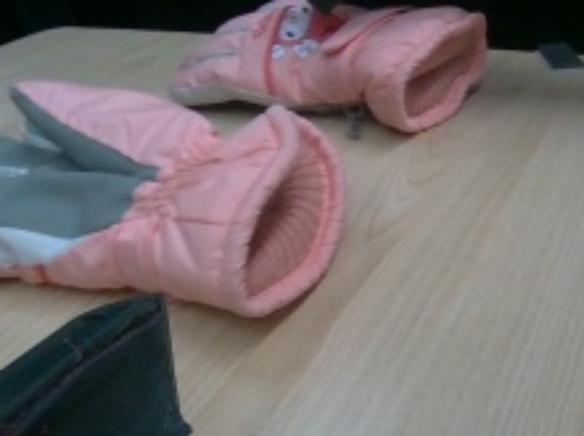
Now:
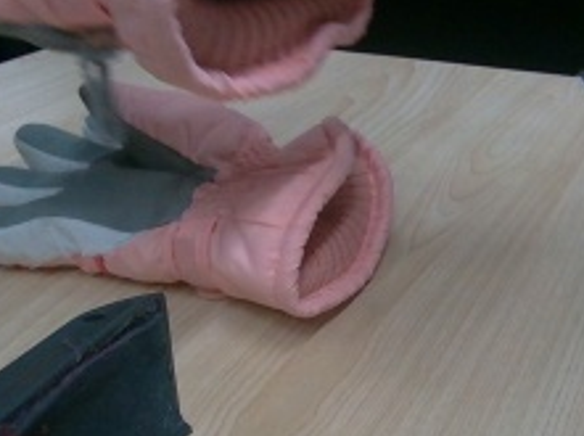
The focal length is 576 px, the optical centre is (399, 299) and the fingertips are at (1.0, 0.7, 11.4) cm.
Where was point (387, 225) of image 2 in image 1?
[341, 215]
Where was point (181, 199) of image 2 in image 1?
[122, 200]
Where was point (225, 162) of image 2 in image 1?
[168, 159]
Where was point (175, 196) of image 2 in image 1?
[117, 198]
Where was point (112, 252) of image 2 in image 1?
[53, 260]
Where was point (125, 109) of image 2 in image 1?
[61, 110]
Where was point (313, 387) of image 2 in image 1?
[267, 388]
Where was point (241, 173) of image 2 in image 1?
[184, 169]
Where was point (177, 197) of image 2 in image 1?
[119, 198]
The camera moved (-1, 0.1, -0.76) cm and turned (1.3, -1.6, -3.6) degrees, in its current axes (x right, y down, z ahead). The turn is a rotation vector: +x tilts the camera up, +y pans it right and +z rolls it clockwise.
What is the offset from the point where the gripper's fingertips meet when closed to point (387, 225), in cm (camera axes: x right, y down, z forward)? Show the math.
In image 1: (341, 215)
Lens distortion: small
With the camera's turn undone = (341, 215) rotated by (-1.3, 1.6, 3.6) degrees = (362, 226)
Parallax in x = 362 − 387 = -25 px
Pixels from centre = 362 − 399 = -37 px
Depth = (focal length × move right − pixels from centre × move ahead) / parallax = (576 × (-1) − (-37) × (-0.76)) / (-25) = (-576 − 28.12) / (-25) = -604.12 / (-25) = 24.2 cm
Right of the camera = (x − centre x) × depth / focal length = (387 − 399) × 24.2 / 576 = -0.5 cm
Down from the camera = (y − centre y) × depth / focal length = (225 − 299) × 24.2 / 576 = -3.1 cm
From the fingertips = (right, down, depth) − fingertips = (-0.5, -3.1, 24.2) − (1.0, 0.7, 11.4) = (-1.5, -3.8, 12.8) cm
Between the fingers? no
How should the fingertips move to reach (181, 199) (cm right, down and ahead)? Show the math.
In image 1: (122, 200)
Lens distortion: small
With the camera's turn undone = (122, 200) rotated by (-1.3, 1.6, 3.6) degrees = (149, 198)
Parallax in x = 149 − 181 = -32 px
Pixels from centre = 149 − 399 = -250 px
Depth = (focal length × move right − pixels from centre × move ahead) / parallax = (576 × (-1) − (-250) × (-0.76)) / (-32) = (-576 − 190) / (-32) = -766 / (-32) = 23.9 cm
Right of the camera = (x − centre x) × depth / focal length = (181 − 399) × 23.9 / 576 = -9.0 cm
Down from the camera = (y − centre y) × depth / focal length = (199 − 299) × 23.9 / 576 = -4.1 cm
From the fingertips = (right, down, depth) − fingertips = (-9.0, -4.1, 23.9) − (1.0, 0.7, 11.4) = (-10.0, -4.8, 12.5) cm
Between the fingers? no
